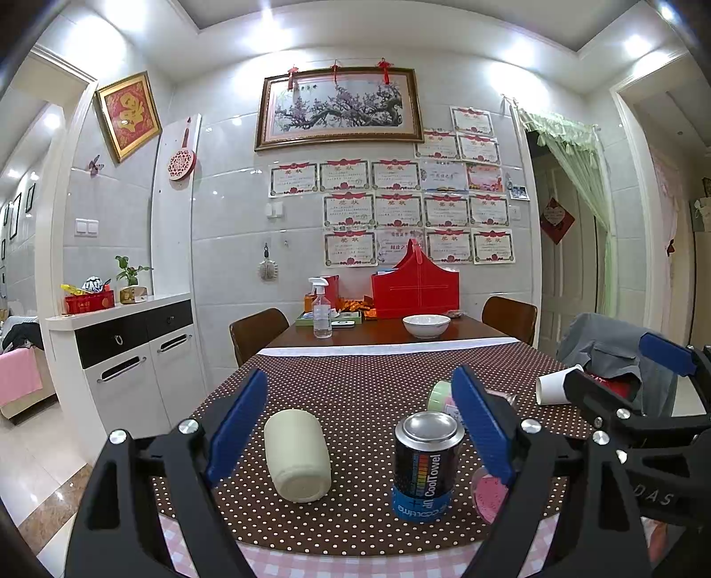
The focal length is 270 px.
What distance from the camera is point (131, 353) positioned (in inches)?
35.62

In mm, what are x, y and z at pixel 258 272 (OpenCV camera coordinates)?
(-561, -143, 1477)

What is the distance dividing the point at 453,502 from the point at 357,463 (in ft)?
0.468

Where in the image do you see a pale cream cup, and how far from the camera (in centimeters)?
[298,455], 25.4 centimeters

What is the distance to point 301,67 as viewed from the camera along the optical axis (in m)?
1.306

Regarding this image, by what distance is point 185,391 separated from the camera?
1287 millimetres

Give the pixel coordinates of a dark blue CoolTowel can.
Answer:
[425,467]

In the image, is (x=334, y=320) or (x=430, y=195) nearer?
(x=334, y=320)

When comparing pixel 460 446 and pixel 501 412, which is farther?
pixel 460 446

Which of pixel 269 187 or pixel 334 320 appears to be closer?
pixel 334 320

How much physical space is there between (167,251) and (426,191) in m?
1.634

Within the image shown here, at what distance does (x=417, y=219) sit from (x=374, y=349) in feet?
2.970

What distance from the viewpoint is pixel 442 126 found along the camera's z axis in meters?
1.372

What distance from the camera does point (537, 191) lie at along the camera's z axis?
2.105m

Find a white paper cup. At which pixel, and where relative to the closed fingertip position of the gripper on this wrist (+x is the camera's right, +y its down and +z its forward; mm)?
[556, 389], offset (351, 128, 240)

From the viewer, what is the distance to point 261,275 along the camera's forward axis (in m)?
1.479

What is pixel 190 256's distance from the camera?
4.750ft

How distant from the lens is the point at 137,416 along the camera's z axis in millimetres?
859

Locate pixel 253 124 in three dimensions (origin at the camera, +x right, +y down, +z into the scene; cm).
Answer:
(-64.3, -107.2, 136.5)

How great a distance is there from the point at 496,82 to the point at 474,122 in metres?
0.510
